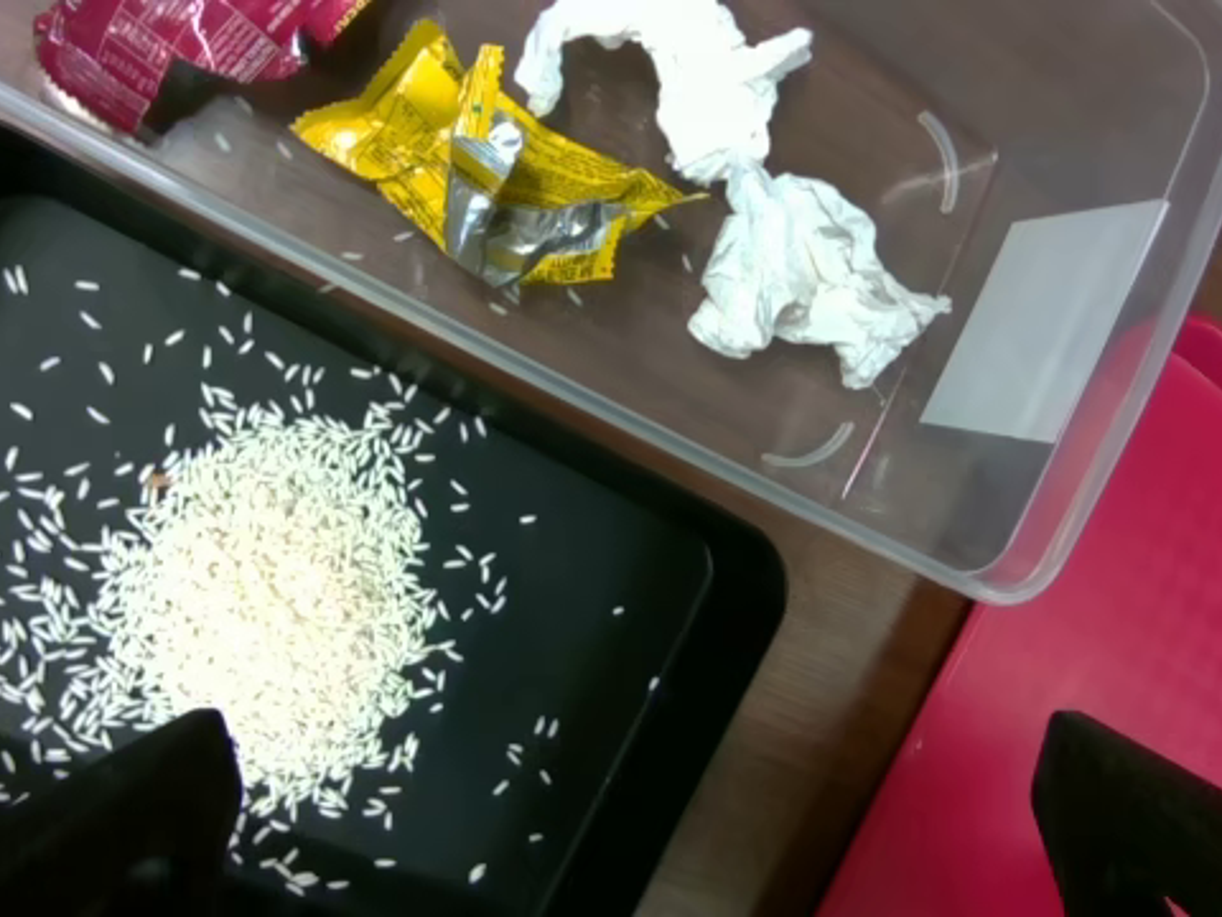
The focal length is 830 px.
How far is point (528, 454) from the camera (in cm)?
27.5
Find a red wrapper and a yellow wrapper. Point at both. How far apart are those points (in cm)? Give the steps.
Red wrapper: at (113, 42), depth: about 21.4 cm
Yellow wrapper: at (515, 194), depth: about 24.0 cm
Gap in the image plane: about 10.7 cm
Depth gap = 24.0 - 21.4 = 2.6 cm
Total distance = sqrt(gap in the image plane^2 + depth gap^2) = sqrt(10.7^2 + 2.6^2) = 11.0 cm
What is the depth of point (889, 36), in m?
0.293
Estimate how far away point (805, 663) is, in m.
0.316
